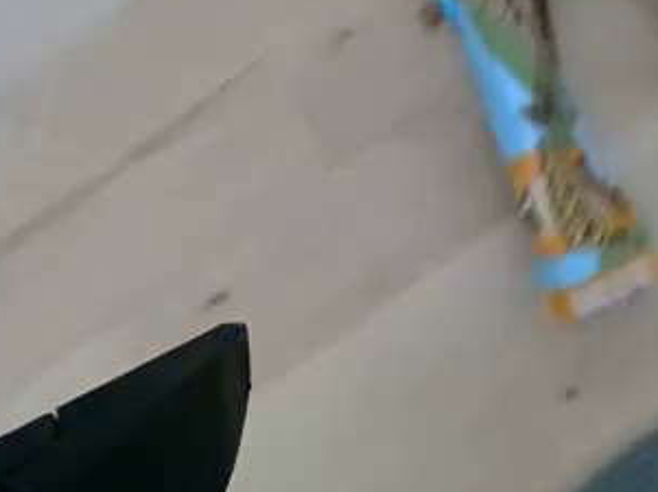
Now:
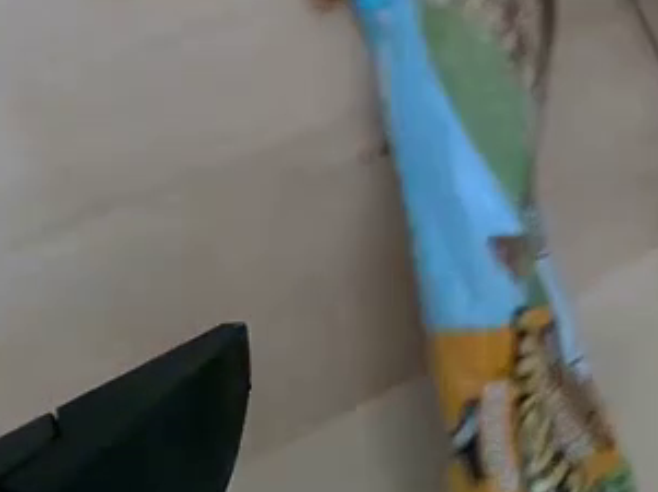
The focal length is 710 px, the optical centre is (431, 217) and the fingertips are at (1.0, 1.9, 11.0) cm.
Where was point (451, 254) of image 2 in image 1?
[503, 120]
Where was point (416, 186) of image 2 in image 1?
[484, 96]
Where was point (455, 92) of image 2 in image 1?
[493, 46]
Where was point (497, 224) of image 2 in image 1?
[520, 99]
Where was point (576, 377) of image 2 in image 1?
[605, 184]
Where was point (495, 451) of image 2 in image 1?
[541, 212]
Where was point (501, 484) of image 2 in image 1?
[548, 229]
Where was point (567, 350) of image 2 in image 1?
[596, 170]
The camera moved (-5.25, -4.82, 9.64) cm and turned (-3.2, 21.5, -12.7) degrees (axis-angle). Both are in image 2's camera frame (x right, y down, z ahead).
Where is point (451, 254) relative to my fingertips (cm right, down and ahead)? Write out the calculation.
In image 1: (503, 120)
Lens distortion: small
Corrected for the turn = (503, 120) rotated by (3.2, -21.5, 12.7) degrees = (258, 64)
Disparity in x = 258 - 451 = -193 px
Pixels from centre = 258 - 431 = -173 px
Depth = (focal length * move right - pixels from centre * move ahead) / disparity = (710 * (-5.25) - (-173) * 9.64) / (-193) = (-3727.5 - (-1667.72)) / (-193) = -2059.78 / (-193) = 10.7 cm
Right of the camera = (x - centre x) * depth / focal length = (451 - 431) * 10.7 / 710 = 0.3 cm
Down from the camera = (y - centre y) * depth / focal length = (254 - 217) * 10.7 / 710 = 0.6 cm
From the fingertips = (right, down, depth) - fingertips = (0.3, 0.6, 10.7) - (1.0, 1.9, 11.0) = (-0.7, -1.3, -0.3) cm
Between the fingers? maybe
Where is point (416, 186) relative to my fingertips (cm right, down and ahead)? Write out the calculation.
In image 1: (484, 96)
Lens distortion: small
Corrected for the turn = (484, 96) rotated by (3.2, -21.5, 12.7) degrees = (244, 34)
Disparity in x = 244 - 416 = -172 px
Pixels from centre = 244 - 431 = -187 px
Depth = (focal length * move right - pixels from centre * move ahead) / disparity = (710 * (-5.25) - (-187) * 9.64) / (-172) = (-3727.5 - (-1802.68)) / (-172) = -1924.82 / (-172) = 11.2 cm
Right of the camera = (x - centre x) * depth / focal length = (416 - 431) * 11.2 / 710 = -0.2 cm
Down from the camera = (y - centre y) * depth / focal length = (186 - 217) * 11.2 / 710 = -0.5 cm
From the fingertips = (right, down, depth) - fingertips = (-0.2, -0.5, 11.2) - (1.0, 1.9, 11.0) = (-1.2, -2.4, 0.2) cm
Between the fingers? no
